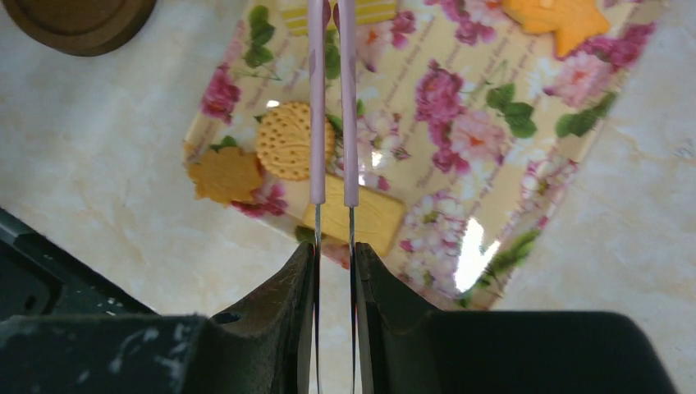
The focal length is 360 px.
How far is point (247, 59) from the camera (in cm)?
22.4
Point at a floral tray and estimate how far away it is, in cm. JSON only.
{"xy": [482, 111], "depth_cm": 21.1}
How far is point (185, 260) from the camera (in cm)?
23.8
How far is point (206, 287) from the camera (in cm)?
23.7
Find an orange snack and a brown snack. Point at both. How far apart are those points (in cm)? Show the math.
Orange snack: pixel (571, 18), depth ~ 19.2 cm
Brown snack: pixel (226, 176), depth ~ 20.9 cm
Gap in the image plane ~ 21.3 cm
Depth gap = 20.9 - 19.2 = 1.7 cm
Distance = sqrt(gap in the image plane**2 + depth gap**2) = sqrt(21.3**2 + 1.7**2) = 21.4 cm
